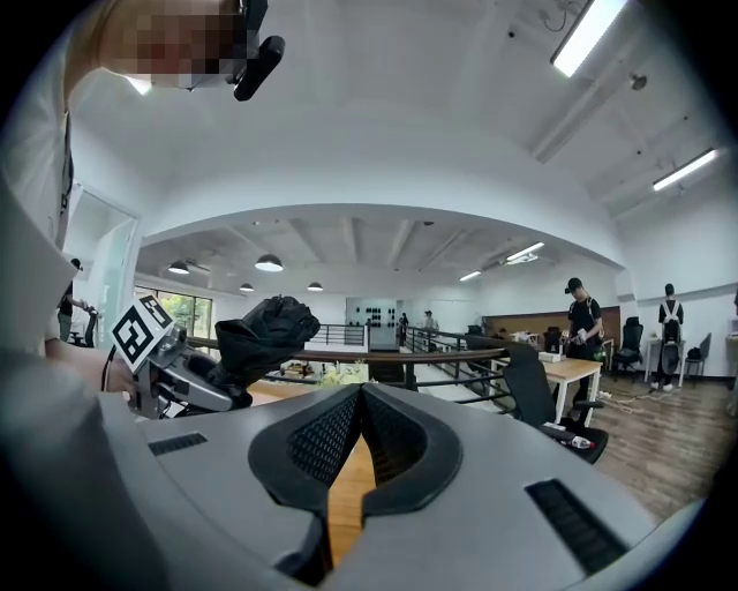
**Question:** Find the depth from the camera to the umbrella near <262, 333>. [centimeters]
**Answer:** 19 cm

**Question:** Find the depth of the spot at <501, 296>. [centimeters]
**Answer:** 587 cm

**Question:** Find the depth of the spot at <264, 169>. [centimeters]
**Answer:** 135 cm

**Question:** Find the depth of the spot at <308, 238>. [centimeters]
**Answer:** 490 cm

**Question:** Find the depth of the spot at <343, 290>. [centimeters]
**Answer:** 688 cm

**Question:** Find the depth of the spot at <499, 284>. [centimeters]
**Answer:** 589 cm

